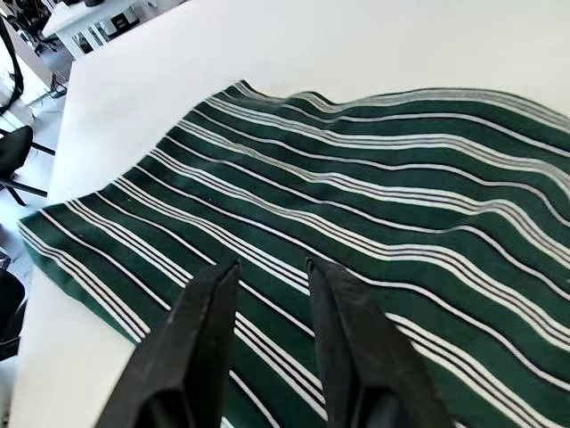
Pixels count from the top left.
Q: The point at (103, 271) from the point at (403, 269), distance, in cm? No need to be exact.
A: 21 centimetres.
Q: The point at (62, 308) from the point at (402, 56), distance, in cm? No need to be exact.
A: 36 centimetres.
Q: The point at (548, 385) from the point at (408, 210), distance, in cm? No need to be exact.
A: 11 centimetres.
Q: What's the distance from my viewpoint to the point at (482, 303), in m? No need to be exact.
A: 0.14 metres.
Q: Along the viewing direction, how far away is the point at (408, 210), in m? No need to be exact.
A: 0.17 metres.
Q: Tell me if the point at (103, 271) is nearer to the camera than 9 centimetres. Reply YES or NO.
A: NO.
